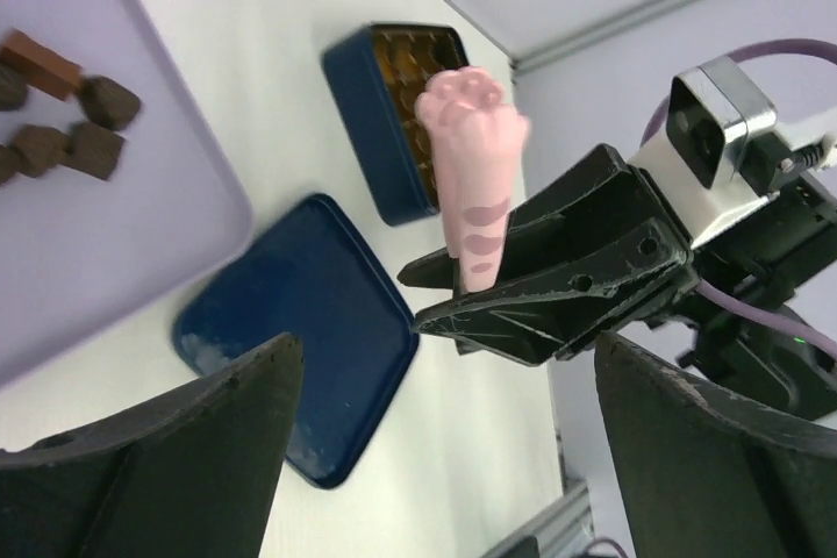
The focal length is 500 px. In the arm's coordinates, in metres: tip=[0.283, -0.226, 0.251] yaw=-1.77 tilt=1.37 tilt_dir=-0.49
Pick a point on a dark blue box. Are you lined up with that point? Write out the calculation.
Dark blue box: pixel (400, 105)
Going straight down, the gripper lands at: (105, 398)
Gap right in the image ≈ 0.182 m
Gap up in the image ≈ 0.291 m
Image right, in the arm's axes = (cos(yaw), sin(yaw)) = (cos(-1.77), sin(-1.77)) = (-0.198, -0.980)
Image up, in the arm's axes = (-sin(yaw), cos(yaw)) = (0.980, -0.198)
Move = gap right * image right + gap up * image up = 0.182 * (-0.198, -0.980) + 0.291 * (0.980, -0.198) = (0.249, -0.236) m
New position = tip + move = (0.283, -0.226) + (0.249, -0.236) = (0.532, -0.462) m
Length of the move = sqrt(0.249^2 + (-0.236)^2) = 0.343 m
Lined up (within 0.02 m)? 0.343 >= 0.02, so no
